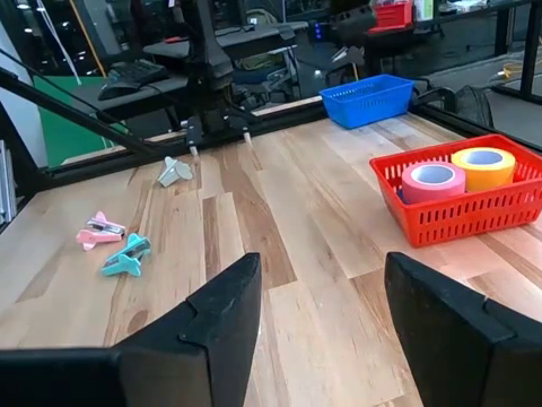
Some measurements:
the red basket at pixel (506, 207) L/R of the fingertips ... right
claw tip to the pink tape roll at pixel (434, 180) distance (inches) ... 12
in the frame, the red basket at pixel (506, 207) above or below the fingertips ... above
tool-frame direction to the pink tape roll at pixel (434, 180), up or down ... down
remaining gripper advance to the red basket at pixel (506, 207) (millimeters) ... 223
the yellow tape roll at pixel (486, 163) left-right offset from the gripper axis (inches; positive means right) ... 7
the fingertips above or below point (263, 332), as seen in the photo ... above
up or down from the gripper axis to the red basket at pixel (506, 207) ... down
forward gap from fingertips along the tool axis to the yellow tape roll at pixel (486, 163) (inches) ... 11
